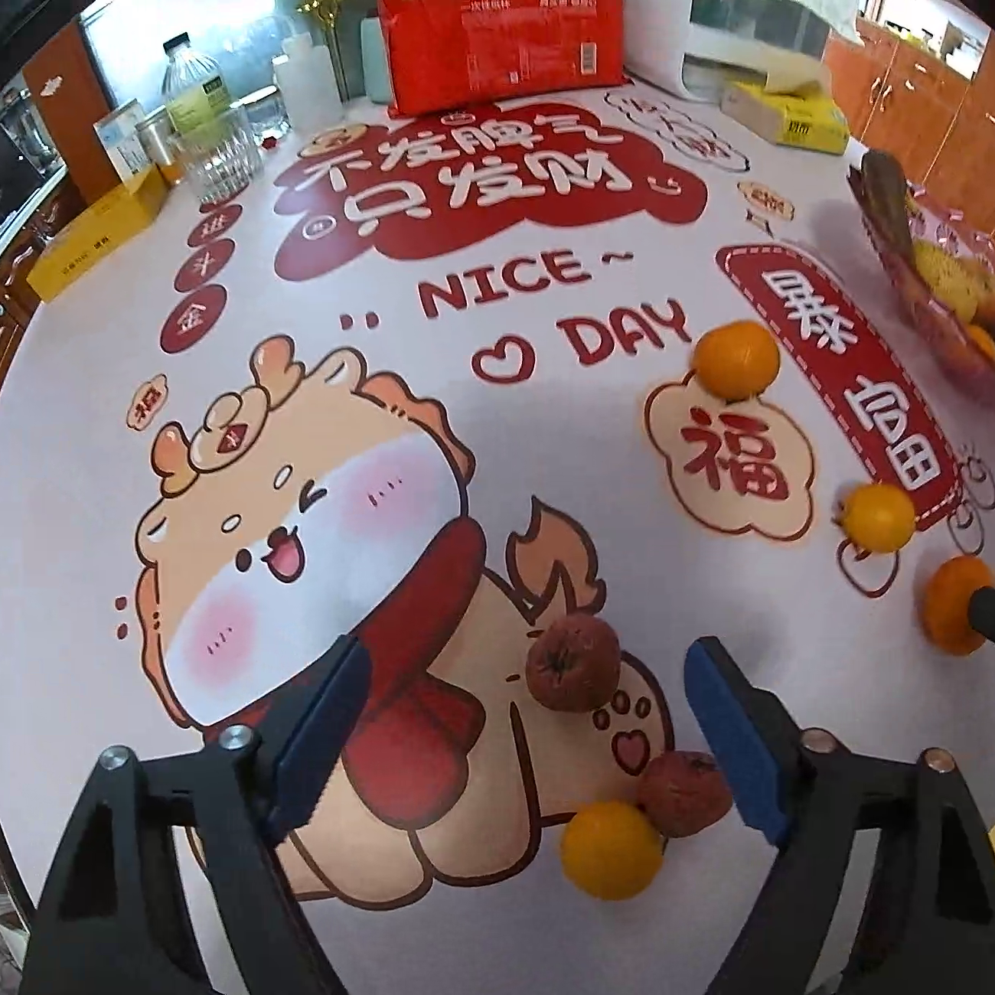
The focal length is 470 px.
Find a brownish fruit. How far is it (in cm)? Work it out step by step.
Position in the image: (572, 664)
Edges: (572, 614), (572, 712)
Size in pixels = 712 − 614 = 98 px
True size ≈ 3.1 cm
Distance = focal length × true size ÷ size in pixels = 470 × 3.1 ÷ 98 = 14.9 cm
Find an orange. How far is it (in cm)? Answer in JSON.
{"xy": [735, 357], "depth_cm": 17.6}
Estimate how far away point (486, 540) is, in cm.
17.8
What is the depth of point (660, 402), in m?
0.20
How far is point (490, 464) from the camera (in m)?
0.19
